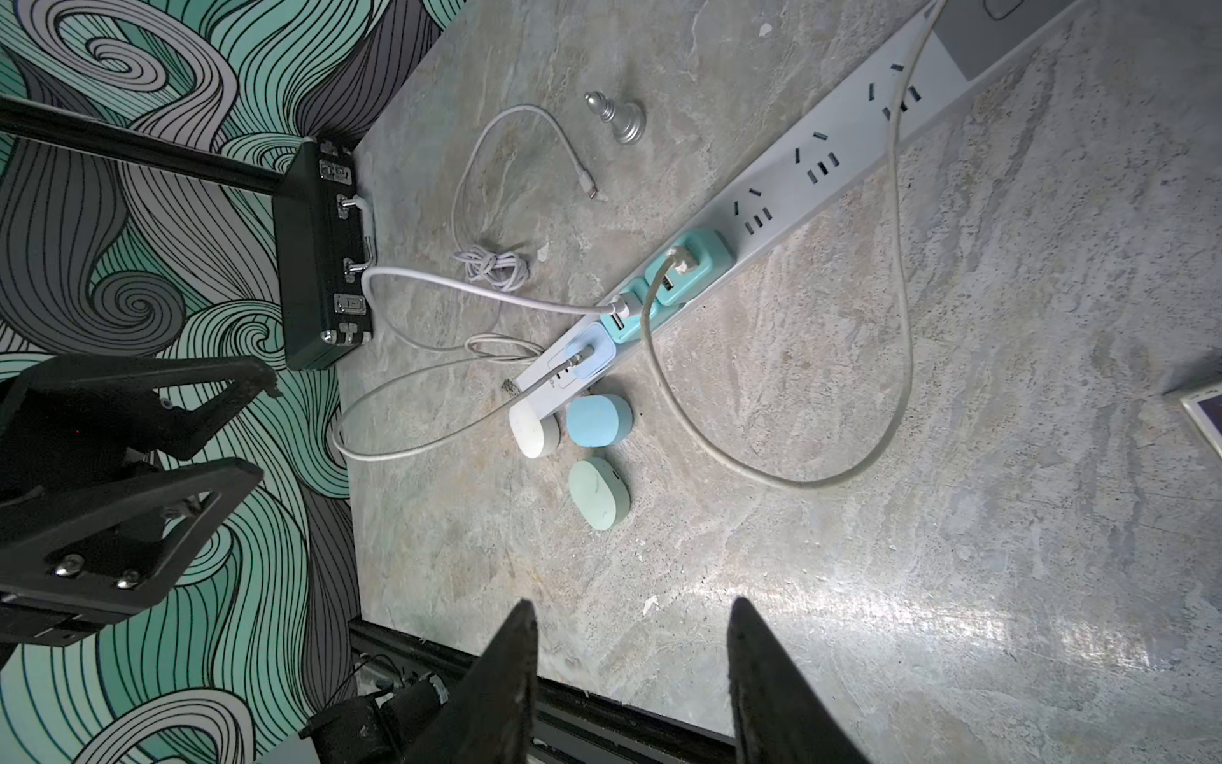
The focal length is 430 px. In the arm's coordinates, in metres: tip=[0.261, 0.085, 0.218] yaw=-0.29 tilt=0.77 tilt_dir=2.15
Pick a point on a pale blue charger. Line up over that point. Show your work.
Pale blue charger: at (600, 415)
Spot straight below the gripper: (831, 466)
Error right in the image ~ -0.168 m
Error up in the image ~ 0.023 m
Image right, in the arm's axes = (cos(yaw), sin(yaw)) = (cos(-0.29), sin(-0.29)) = (0.958, -0.286)
Image up, in the arm's axes = (-sin(yaw), cos(yaw)) = (0.286, 0.958)
Move = error right * image right + error up * image up = -0.168 * (0.958, -0.286) + 0.023 * (0.286, 0.958) = (-0.154, 0.070) m
Target = tip + move = (0.261, 0.085) + (-0.154, 0.070) = (0.107, 0.155) m
Distance to move = sqrt((-0.154)**2 + 0.070**2) = 0.169 m
Already lined up (within 0.02 m)? 0.169 >= 0.02, so no
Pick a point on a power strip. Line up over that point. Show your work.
Power strip: at (986, 33)
Spot straight below the gripper: (831, 466)
Error right in the image ~ 0.073 m
Error up in the image ~ 0.204 m
Image right, in the arm's axes = (cos(yaw), sin(yaw)) = (cos(-0.29), sin(-0.29)) = (0.958, -0.286)
Image up, in the arm's axes = (-sin(yaw), cos(yaw)) = (0.286, 0.958)
Move = error right * image right + error up * image up = 0.073 * (0.958, -0.286) + 0.204 * (0.286, 0.958) = (0.128, 0.175) m
Target = tip + move = (0.261, 0.085) + (0.128, 0.175) = (0.389, 0.260) m
Distance to move = sqrt(0.128**2 + 0.175**2) = 0.217 m
Already lined up (within 0.02 m)? 0.217 >= 0.02, so no
